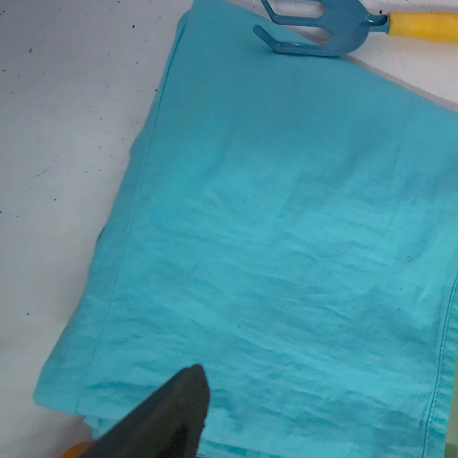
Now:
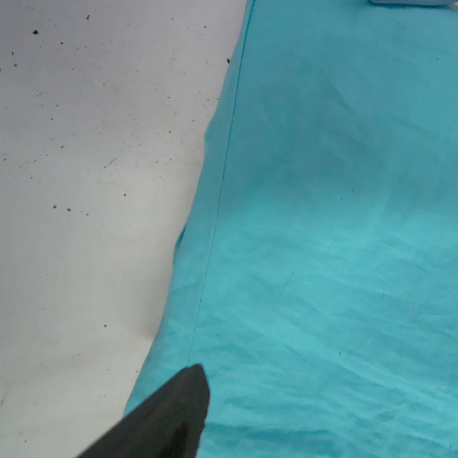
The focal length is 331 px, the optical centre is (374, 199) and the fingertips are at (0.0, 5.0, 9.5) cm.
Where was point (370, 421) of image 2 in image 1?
[261, 380]
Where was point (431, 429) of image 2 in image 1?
[312, 385]
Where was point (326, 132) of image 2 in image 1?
[233, 150]
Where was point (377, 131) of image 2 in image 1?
[275, 150]
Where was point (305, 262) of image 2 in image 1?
[211, 252]
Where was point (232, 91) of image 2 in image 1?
[154, 116]
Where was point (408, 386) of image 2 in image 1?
[295, 350]
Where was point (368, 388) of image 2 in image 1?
[261, 354]
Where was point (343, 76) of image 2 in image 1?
[249, 107]
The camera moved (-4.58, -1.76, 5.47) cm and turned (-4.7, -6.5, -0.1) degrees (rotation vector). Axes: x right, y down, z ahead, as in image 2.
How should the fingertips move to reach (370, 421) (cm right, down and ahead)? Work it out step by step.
Same point in image 1: (261, 380)
Lens distortion: small
With the camera's turn undone = (261, 380) rotated by (4.7, 6.5, 0.1) degrees = (305, 341)
Shift in y = 341 - 421 = -80 px
Pixels from centre = 341 - 199 = 142 px
Depth = (focal length × move down - pixels from centre × move ahead) / shift = (331 × (-1.76) - 142 × 5.47) / (-80) = (-582.56 - 776.74) / (-80) = -1359.3 / (-80) = 17.0 cm
Right of the camera ≈ -0.2 cm
Down from the camera ≈ 10.7 cm
Offset = (right, down, depth) - fingertips = (-0.2, 10.7, 17.0) - (0.0, 5.0, 9.5) = (-0.2, 5.7, 7.5) cm
Between the fingers? no
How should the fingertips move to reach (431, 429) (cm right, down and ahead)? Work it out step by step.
Same point in image 1: (312, 385)
Lens distortion: small
With the camera's turn undone = (312, 385) rotated by (4.7, 6.5, 0.1) degrees = (352, 348)
Shift in y = 348 - 429 = -81 px
Pixels from centre = 348 - 199 = 149 px
Depth = (focal length × move down - pixels from centre × move ahead) / shift = (331 × (-1.76) - 149 × 5.47) / (-81) = (-582.56 - 815.03) / (-81) = -1397.59 / (-81) = 17.3 cm
Right of the camera ≈ 3.0 cm
Down from the camera ≈ 11.3 cm
Offset = (right, down, depth) - fingertips = (3.0, 11.3, 17.3) - (0.0, 5.0, 9.5) = (3.0, 6.3, 7.8) cm
Between the fingers? no
